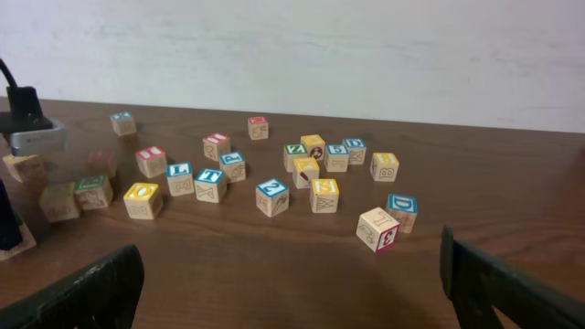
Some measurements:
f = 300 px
Checking alignment with the block at (377,232): does the arm go left or right? Format: JSON
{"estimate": "right"}
Give the distance from the end effector fingertips to the cube at (143,197). Measure in centimetres. Format: JSON
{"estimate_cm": 28.1}
Give the along-axis distance from the fingertip plane to the block at (377,232). Measure in centimetres. Format: JSON
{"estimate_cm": 16.8}
